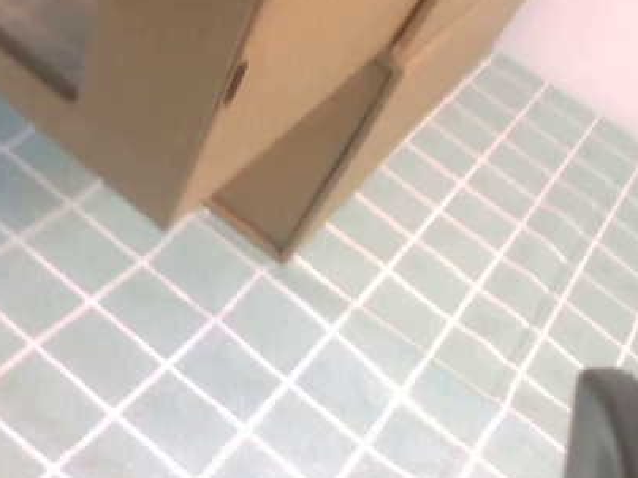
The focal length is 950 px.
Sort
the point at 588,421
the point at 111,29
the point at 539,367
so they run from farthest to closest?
1. the point at 539,367
2. the point at 111,29
3. the point at 588,421

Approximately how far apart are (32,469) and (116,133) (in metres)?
0.155

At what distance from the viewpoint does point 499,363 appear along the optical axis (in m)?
0.537

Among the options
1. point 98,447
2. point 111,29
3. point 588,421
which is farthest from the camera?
point 98,447

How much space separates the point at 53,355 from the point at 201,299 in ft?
0.279

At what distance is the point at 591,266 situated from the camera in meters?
0.638

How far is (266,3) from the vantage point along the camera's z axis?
9.56 inches

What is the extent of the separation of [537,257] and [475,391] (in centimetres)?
13.8

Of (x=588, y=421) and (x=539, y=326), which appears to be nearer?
(x=588, y=421)

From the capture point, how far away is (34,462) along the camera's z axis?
14.91 inches

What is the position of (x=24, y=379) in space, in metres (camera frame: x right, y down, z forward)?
(-0.125, 0.060, 0.402)

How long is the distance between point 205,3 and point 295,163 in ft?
0.762

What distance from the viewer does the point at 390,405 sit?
18.95 inches

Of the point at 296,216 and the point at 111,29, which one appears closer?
the point at 111,29

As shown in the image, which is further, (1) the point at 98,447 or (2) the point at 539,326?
(2) the point at 539,326

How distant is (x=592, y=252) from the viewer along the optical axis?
2.132ft

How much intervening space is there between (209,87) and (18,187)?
0.236m

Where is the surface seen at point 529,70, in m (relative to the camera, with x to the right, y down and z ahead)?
(0.168, -0.135, 0.781)

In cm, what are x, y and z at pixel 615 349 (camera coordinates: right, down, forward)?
(17.9, 6.7, 58.9)

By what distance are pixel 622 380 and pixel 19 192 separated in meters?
0.404

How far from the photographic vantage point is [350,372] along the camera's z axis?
485mm

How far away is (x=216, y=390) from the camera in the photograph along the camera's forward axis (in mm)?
441

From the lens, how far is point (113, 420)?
407 millimetres
